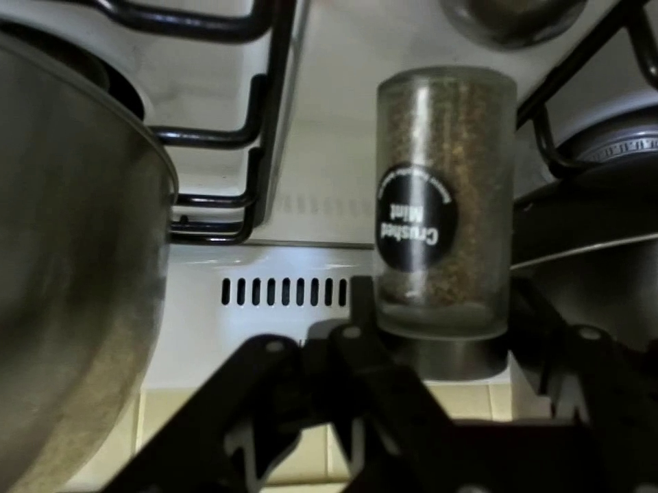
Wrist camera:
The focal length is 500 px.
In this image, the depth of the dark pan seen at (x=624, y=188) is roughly 18 cm.
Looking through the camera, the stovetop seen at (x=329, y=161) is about 26 cm away.
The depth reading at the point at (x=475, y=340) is 13 cm.
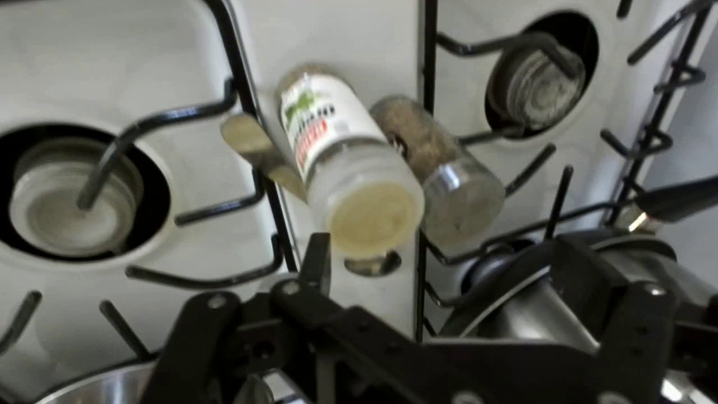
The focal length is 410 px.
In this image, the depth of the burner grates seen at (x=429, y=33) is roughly 24 cm.
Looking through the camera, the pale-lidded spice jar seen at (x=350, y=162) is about 16 cm away.
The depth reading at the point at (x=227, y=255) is 31 cm.
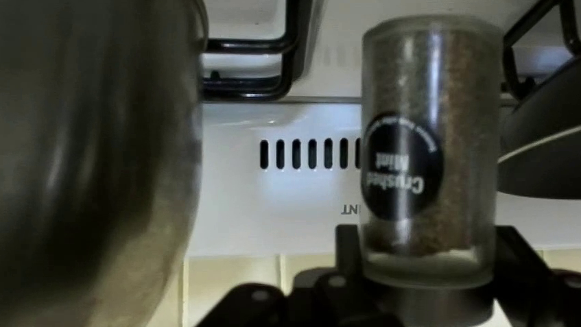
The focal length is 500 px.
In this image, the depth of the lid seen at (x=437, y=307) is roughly 13 cm.
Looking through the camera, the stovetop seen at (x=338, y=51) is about 28 cm away.
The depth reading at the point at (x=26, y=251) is 11 cm.
